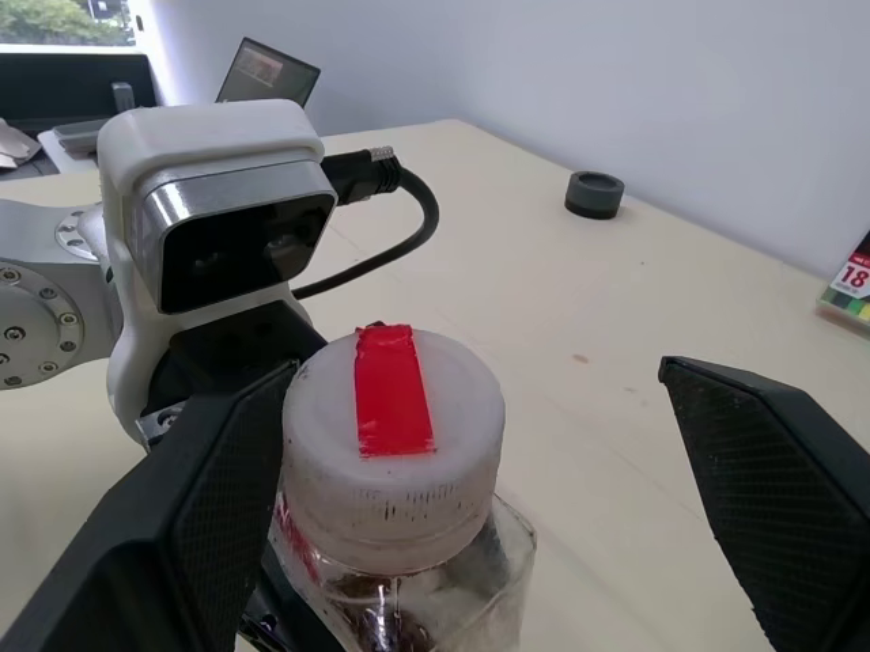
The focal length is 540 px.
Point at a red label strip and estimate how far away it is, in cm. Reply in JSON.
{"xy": [394, 427], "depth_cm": 8.8}
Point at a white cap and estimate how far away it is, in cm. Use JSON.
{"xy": [382, 515], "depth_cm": 8.4}
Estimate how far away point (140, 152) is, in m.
0.108
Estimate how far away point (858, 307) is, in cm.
47.2
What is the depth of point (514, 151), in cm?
79.9
